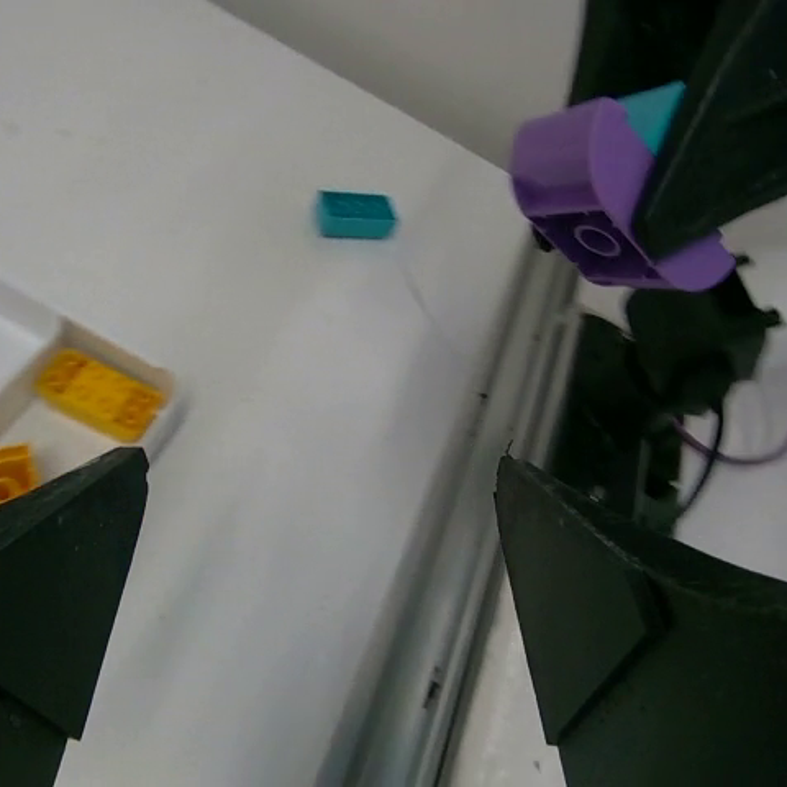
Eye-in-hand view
Q: If this photo were flipped horizontally, left to right, would the purple lego at (581, 164) be on the right or left side of the square teal brick at (348, 213)?
A: left
Q: When the purple lego at (581, 164) is pulled away from the square teal brick at (348, 213), which side of the purple lego at (581, 164) goes last, right or left?
A: left
Q: Cutting a taut straight cable from the camera to each object, which object, the square teal brick at (348, 213) or the purple lego at (581, 164), gets the shorter cable?
A: the purple lego
Q: To touch the purple lego at (581, 164), would the camera have to travel farther than the square teal brick at (348, 213) is from it?
A: no
